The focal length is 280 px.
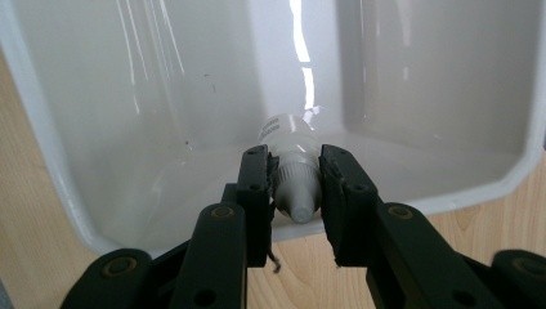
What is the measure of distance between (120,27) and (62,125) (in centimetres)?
13.0

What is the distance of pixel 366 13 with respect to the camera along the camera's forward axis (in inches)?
8.20

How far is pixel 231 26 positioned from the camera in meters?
0.202

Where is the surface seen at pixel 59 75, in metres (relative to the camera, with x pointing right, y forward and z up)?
(-0.075, 0.098, 0.028)

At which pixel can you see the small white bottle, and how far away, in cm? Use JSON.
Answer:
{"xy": [296, 175], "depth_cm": 9.6}

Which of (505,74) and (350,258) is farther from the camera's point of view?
(505,74)

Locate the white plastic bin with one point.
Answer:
(130,129)

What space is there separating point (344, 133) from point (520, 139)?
0.411 feet

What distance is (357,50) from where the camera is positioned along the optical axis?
0.216 metres

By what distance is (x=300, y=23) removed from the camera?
207 mm

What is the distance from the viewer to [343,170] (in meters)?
0.087

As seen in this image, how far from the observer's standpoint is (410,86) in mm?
185

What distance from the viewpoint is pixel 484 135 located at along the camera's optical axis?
0.127 m

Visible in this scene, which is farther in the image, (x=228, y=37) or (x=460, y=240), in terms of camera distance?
(x=460, y=240)

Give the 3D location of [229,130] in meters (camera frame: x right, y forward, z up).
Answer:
(-0.033, 0.220, 0.018)

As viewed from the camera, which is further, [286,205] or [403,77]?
[403,77]

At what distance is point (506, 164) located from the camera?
0.372 feet

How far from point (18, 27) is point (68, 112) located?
29mm

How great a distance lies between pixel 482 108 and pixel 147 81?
205 millimetres
